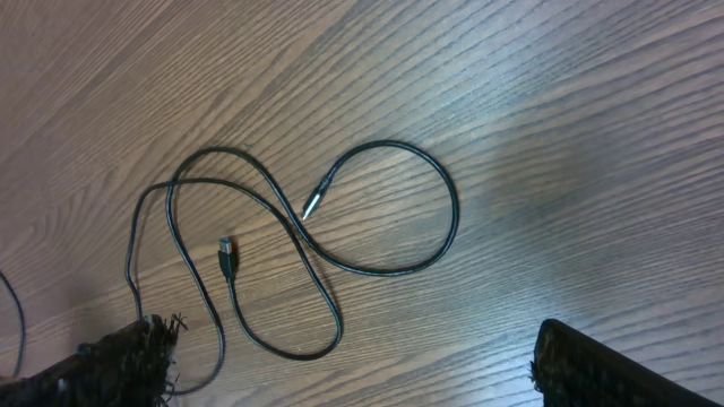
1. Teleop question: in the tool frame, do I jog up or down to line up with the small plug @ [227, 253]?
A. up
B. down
B
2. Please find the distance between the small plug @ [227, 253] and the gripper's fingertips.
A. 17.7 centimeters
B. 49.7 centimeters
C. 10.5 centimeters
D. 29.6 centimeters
D
